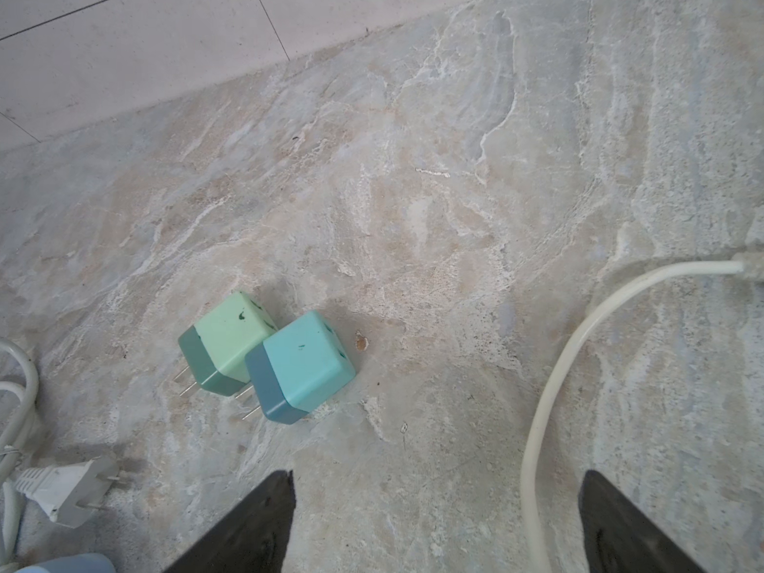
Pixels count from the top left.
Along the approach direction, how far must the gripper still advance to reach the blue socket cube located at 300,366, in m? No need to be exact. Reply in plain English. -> The fingertips would come level with the blue socket cube located at 300,366 after a forward move of 0.08 metres.
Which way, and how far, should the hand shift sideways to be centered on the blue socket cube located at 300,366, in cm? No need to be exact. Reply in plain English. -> The side-to-side move that centers the gripper on the blue socket cube located at 300,366 is 6 centimetres to the left.
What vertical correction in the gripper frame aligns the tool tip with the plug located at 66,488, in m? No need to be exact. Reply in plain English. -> For the arm to point straight at the plug located at 66,488, its up/down shift in the tool frame is 0.08 metres down.
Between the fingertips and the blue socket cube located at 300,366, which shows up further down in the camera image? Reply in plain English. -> In the camera image, the fingertips appear further down.
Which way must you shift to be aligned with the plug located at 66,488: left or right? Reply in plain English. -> Relative to the end effector, the plug located at 66,488 falls on the left.
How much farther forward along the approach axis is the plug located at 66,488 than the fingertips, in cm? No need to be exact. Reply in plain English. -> The forward distance from the fingertips along the tool axis to the plug located at 66,488 is 6 centimetres.
